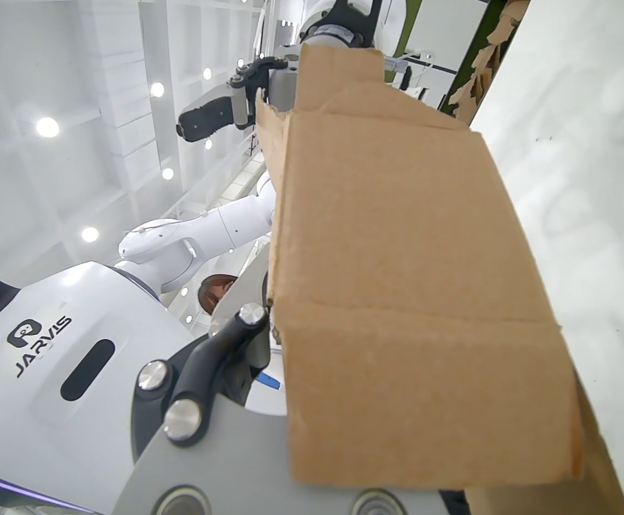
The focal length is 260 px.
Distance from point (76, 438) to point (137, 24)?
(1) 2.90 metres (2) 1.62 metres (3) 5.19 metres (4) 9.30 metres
3
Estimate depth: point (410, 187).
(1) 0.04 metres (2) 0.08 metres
2
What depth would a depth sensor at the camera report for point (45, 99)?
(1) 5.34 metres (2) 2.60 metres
2
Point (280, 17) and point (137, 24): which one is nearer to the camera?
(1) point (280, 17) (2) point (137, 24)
2
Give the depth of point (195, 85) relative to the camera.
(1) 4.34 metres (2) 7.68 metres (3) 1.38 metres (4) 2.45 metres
1
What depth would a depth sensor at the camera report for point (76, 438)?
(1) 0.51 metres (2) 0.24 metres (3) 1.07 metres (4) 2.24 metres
2
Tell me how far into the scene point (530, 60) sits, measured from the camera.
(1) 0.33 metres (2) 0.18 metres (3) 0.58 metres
1
